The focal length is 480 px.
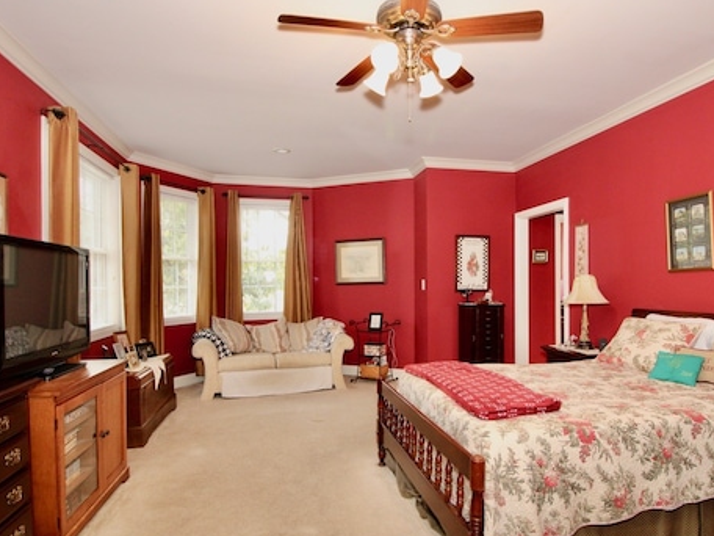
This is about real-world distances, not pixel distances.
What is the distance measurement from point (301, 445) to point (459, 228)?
3169 millimetres

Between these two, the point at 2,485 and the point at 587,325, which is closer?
the point at 2,485

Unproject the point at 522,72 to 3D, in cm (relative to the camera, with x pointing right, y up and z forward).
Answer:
(117, 137, 336)

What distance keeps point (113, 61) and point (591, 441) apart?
363cm

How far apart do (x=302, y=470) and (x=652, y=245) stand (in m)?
3.20

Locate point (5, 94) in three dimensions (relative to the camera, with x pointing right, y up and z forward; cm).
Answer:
(-210, 103, 311)

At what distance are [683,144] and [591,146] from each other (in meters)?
1.04

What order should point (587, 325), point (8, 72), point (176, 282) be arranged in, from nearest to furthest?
point (8, 72) → point (587, 325) → point (176, 282)

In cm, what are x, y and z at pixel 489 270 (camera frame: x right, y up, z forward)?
(161, -3, 569)

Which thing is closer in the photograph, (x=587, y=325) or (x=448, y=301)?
(x=587, y=325)

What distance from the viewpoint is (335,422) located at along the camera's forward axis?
4.36 meters

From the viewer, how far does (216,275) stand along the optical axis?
6521mm

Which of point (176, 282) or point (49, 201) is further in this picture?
point (176, 282)

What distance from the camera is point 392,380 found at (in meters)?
3.39

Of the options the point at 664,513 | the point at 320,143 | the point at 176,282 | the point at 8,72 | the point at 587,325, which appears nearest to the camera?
the point at 664,513

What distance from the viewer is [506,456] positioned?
175 centimetres

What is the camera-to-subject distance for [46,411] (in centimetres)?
227

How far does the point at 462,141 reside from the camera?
16.3ft

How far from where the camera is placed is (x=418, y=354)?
597 centimetres

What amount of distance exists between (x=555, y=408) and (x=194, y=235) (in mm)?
5412

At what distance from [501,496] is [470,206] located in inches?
173

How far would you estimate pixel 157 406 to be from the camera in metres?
4.42

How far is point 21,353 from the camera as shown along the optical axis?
2395 mm
